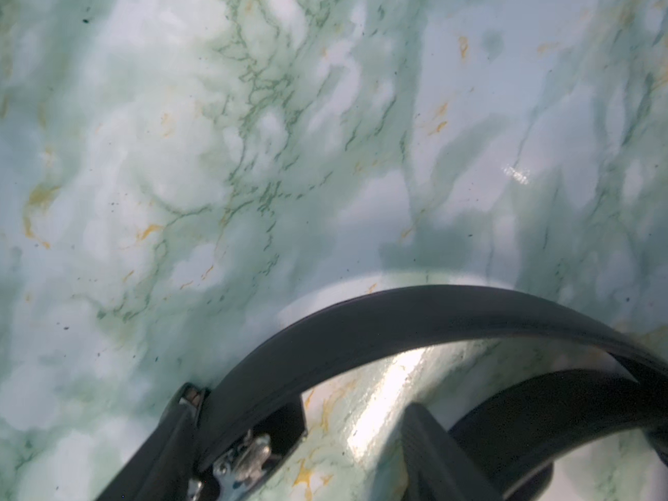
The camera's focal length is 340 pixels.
| camera range to point (651,306) | 0.167 m |
| point (193,490) range from camera | 0.102 m |
| camera-to-point (607,478) distance | 0.179 m |
| estimated 3D distance, point (651,306) to point (513,128) | 0.097 m |
| which farther point (12,182) vs point (574,492) | point (574,492) |
| point (513,128) camera depth | 0.142 m |
